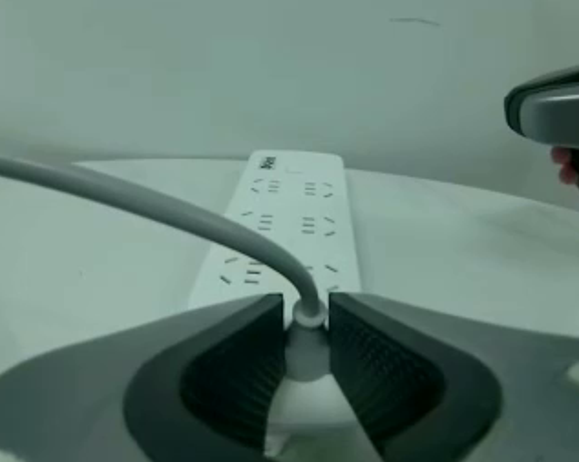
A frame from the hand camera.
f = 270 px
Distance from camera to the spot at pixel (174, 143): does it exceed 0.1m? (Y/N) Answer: Y.
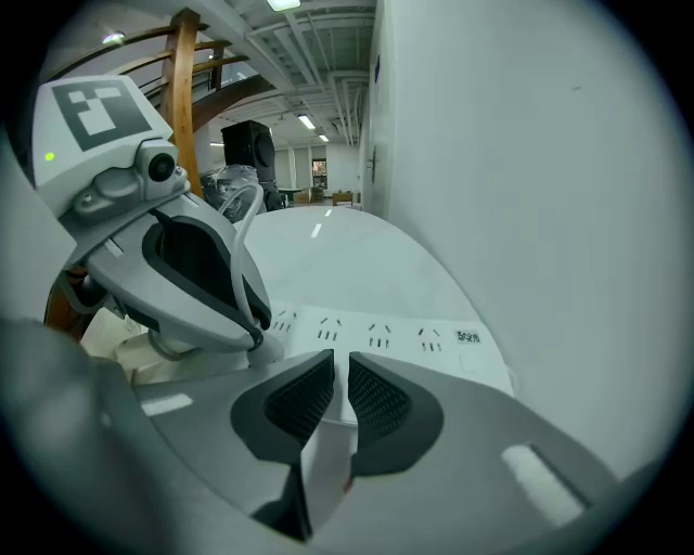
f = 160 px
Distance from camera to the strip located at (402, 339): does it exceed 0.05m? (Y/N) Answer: Y.
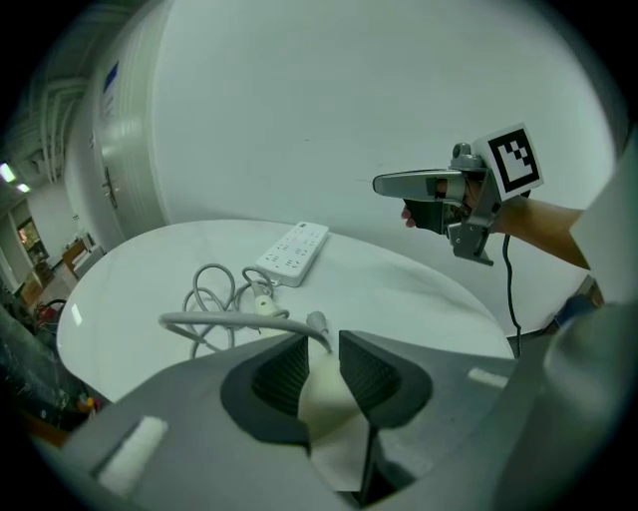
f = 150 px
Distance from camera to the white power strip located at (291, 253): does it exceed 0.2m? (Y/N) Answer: Y.
